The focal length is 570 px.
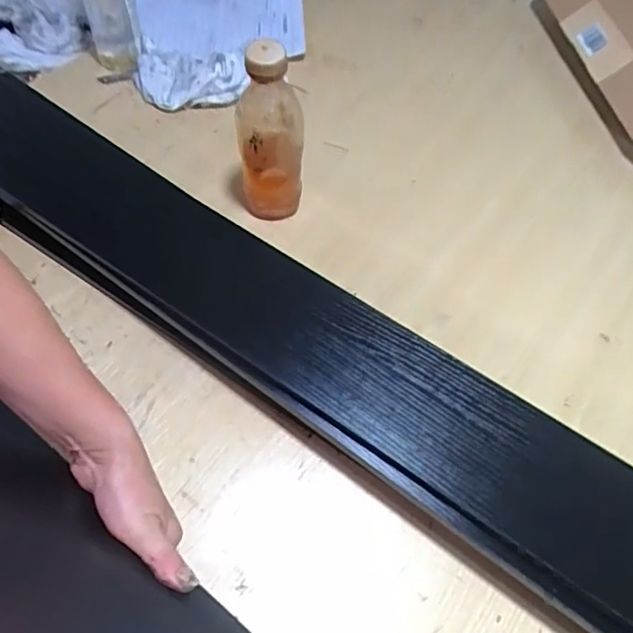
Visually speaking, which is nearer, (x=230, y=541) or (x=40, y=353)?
(x=40, y=353)

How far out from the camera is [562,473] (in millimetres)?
481

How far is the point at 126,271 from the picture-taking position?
0.57 meters

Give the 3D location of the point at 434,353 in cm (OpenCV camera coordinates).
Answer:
(11.2, 3.5, 54.2)

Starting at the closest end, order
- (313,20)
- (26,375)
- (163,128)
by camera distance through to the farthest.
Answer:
(26,375) → (163,128) → (313,20)

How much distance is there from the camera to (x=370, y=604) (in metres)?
0.48

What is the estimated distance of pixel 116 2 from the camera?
761 millimetres

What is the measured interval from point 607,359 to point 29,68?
0.88m

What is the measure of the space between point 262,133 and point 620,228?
463mm

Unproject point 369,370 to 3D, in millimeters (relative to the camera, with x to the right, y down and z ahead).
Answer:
(49, 50, 529)

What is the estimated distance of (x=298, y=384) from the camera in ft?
1.70

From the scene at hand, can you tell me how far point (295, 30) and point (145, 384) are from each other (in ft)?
2.17

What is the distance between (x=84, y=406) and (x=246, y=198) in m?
0.36

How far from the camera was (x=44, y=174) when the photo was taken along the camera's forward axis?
2.064ft

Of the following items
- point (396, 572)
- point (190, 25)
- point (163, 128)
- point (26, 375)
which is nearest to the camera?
point (26, 375)

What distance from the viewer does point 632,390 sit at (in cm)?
60.3

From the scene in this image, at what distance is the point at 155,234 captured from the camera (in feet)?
2.01

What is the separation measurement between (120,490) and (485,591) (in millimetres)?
313

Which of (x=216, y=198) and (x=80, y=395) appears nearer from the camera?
(x=80, y=395)

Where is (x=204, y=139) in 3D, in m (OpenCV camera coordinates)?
(-0.154, -0.243, 0.783)

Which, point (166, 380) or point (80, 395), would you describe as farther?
point (166, 380)

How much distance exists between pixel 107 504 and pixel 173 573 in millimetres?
68

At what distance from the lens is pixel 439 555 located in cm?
49.9
